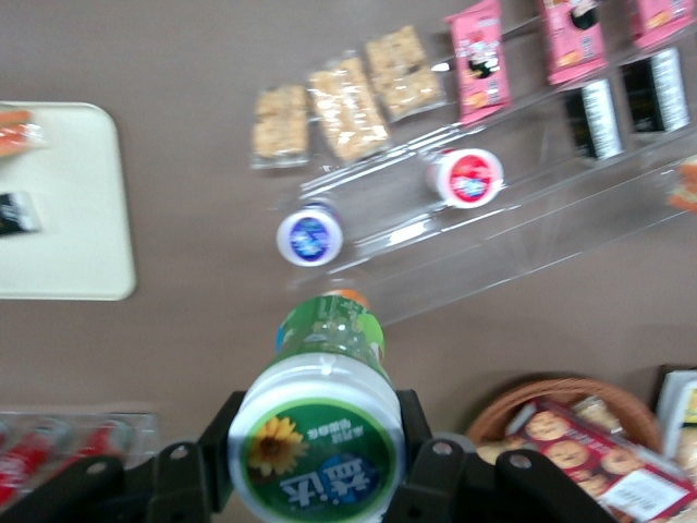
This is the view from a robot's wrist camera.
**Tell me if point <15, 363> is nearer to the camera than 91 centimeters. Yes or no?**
Yes.

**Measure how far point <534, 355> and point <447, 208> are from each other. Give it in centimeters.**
Straight-line distance, point <534, 355> to point <447, 208>: 26.0 centimeters.

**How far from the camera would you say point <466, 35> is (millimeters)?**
From the viewpoint of this photo, point <466, 35> is 451 millimeters away.

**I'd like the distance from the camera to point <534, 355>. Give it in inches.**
The camera sees point <534, 355> at a depth of 24.4 inches.

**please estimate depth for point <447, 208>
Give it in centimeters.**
The camera sees point <447, 208> at a depth of 56.3 centimeters.

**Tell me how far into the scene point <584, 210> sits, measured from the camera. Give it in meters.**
Seen from the camera, point <584, 210> lies at a depth of 0.562 meters.

